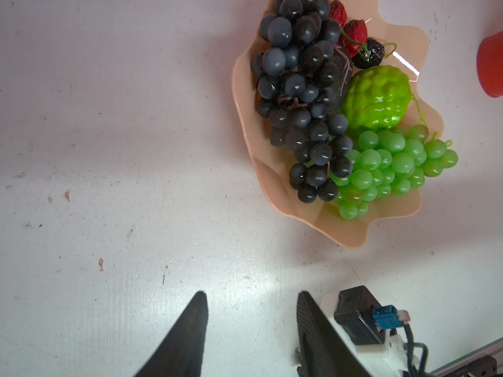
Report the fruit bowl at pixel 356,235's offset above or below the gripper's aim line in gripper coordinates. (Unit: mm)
Down: 50 mm
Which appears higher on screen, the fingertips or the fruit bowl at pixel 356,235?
The fruit bowl at pixel 356,235
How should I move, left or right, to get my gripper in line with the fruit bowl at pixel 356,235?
Right
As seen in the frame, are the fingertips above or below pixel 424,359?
Above
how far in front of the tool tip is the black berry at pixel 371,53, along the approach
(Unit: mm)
194 mm
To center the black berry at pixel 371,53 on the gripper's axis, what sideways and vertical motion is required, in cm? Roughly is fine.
Right: 13 cm, then up: 10 cm
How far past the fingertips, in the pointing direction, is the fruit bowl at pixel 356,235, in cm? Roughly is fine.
11 cm
